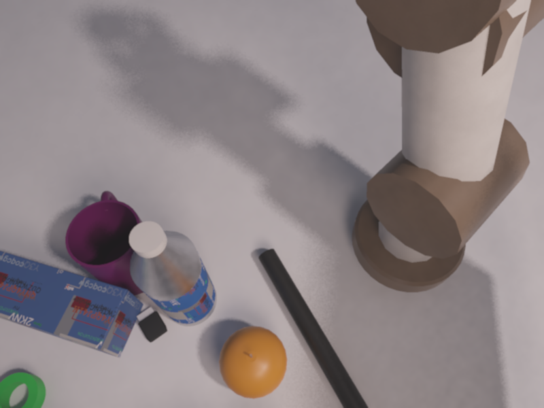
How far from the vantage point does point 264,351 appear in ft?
1.48

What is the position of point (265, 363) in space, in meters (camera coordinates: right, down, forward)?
(-0.007, 0.170, 0.445)

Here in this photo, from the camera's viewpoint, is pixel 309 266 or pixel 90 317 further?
pixel 309 266

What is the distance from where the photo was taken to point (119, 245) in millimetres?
583

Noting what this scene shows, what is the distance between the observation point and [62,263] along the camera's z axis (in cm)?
57.6

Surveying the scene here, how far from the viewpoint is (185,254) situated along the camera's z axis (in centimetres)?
40.6

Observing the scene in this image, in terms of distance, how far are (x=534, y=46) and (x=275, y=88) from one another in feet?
1.57

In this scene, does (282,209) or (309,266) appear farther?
(282,209)

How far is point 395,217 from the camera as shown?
43.8cm

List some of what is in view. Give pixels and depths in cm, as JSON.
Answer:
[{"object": "bottle", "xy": [171, 274], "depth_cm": 39.6}, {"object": "plug", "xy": [151, 324], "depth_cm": 52.5}, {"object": "mug", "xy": [105, 241], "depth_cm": 55.5}]

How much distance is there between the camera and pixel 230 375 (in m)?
0.45

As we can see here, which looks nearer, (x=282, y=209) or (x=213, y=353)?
(x=213, y=353)

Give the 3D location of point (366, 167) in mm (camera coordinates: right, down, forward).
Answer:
(145, -56, 640)

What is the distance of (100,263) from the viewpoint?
558mm

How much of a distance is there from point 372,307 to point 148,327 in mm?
285

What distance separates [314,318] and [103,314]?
24.7 centimetres

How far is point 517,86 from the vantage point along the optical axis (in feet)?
2.33

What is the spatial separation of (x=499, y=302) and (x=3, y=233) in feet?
2.25
